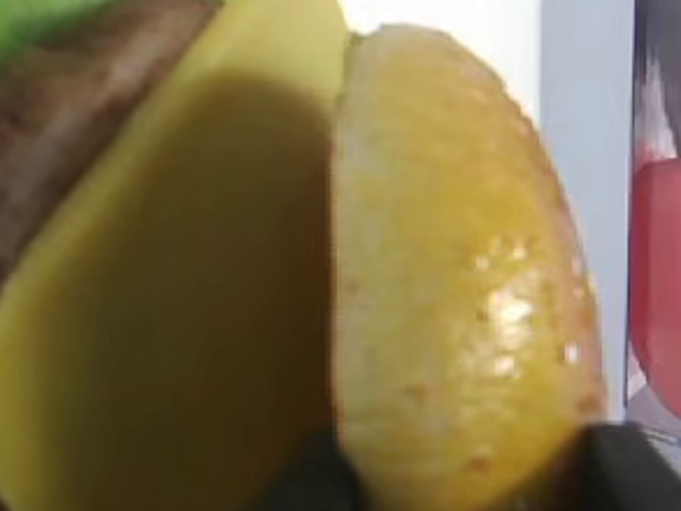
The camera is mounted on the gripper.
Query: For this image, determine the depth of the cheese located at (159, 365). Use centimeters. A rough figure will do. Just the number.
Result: 14
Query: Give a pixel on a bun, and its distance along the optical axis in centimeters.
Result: (459, 342), 10 cm
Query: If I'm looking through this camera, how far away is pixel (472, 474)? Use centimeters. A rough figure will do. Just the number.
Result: 10
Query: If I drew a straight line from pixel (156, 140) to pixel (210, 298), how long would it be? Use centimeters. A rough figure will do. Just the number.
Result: 2
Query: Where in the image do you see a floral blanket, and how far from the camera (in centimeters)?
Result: No floral blanket visible.
